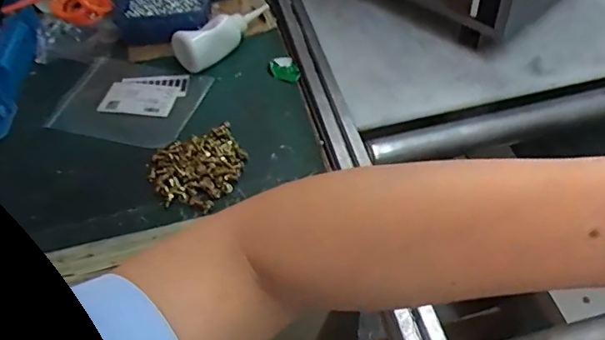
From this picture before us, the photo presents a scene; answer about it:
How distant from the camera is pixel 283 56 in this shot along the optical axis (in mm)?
775

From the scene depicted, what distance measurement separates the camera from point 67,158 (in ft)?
2.215

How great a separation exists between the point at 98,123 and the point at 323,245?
1.910 feet

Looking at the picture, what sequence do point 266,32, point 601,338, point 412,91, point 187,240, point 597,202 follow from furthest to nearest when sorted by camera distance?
point 266,32 → point 412,91 → point 601,338 → point 187,240 → point 597,202

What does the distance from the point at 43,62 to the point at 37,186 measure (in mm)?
284

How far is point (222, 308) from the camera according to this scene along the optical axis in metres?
0.243

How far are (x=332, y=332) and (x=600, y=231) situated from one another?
0.691 m

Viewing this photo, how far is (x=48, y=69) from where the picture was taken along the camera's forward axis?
2.722 feet

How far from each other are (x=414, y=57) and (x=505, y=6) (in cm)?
14.2

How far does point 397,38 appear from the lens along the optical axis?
0.796 metres

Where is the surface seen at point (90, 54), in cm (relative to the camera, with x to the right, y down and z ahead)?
(-34.8, -18.9, 83.2)

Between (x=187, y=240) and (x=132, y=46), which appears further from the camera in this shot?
(x=132, y=46)

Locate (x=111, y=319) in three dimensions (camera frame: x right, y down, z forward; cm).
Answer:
(-8.6, 6.8, 22.9)

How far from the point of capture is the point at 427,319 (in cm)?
50.0

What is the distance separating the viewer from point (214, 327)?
24.4 cm

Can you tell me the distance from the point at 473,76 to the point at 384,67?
13.0cm

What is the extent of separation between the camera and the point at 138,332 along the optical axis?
0.228 m

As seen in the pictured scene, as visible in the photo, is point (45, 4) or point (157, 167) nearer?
point (157, 167)

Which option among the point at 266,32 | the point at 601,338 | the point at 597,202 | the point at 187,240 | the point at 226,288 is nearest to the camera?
the point at 597,202

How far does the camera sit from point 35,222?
2.008 ft

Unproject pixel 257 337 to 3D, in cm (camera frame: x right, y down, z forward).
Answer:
(-2.3, 8.5, 25.9)

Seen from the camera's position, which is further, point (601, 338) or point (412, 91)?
point (412, 91)

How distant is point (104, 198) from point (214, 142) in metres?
0.153
